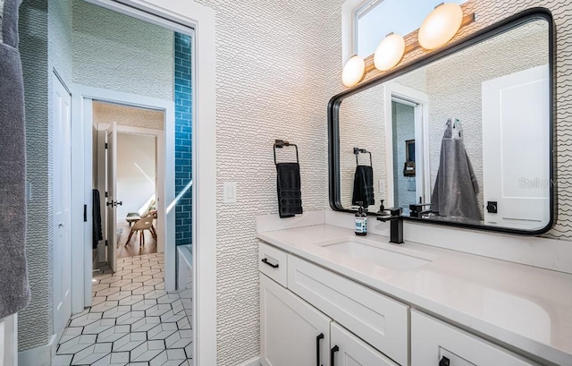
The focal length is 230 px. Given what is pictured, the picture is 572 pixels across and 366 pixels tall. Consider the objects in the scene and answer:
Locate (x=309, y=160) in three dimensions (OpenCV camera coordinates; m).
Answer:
(0.17, -0.16, 1.72)

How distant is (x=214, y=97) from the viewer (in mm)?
1347

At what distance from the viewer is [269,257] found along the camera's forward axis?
1.34m

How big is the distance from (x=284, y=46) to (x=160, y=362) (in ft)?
7.66

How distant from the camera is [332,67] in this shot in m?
1.76

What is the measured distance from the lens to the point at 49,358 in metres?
1.57

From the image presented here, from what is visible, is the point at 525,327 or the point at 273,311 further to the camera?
the point at 273,311

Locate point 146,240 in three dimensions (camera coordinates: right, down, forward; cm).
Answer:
(-302, 123, 506)

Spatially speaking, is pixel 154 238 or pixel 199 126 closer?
pixel 199 126

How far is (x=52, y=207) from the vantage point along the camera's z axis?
166cm

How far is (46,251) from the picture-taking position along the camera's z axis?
1573mm

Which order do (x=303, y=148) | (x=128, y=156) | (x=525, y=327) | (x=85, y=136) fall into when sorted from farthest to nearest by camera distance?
(x=128, y=156)
(x=85, y=136)
(x=303, y=148)
(x=525, y=327)

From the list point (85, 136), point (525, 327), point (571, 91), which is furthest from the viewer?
point (85, 136)

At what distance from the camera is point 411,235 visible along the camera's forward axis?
122cm

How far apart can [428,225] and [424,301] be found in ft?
2.14

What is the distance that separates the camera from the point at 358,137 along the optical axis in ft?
5.22

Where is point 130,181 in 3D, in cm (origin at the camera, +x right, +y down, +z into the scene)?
(-442, -5, 668)

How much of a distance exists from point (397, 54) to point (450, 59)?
0.95 ft

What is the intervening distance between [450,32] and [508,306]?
1127 millimetres

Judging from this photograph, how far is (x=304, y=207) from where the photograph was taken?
5.52ft

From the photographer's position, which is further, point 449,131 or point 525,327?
point 449,131

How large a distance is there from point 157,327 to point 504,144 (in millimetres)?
2638

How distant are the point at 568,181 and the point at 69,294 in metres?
3.34
